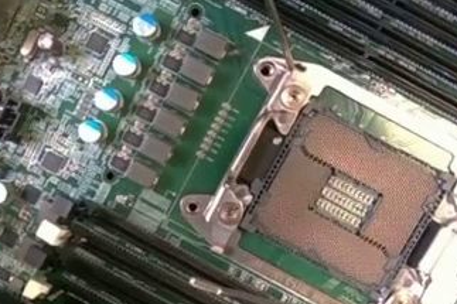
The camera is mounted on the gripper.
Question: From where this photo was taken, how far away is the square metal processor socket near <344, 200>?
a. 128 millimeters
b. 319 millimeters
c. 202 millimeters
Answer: c. 202 millimeters

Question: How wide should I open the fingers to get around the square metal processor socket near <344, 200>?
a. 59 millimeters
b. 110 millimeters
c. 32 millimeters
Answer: a. 59 millimeters

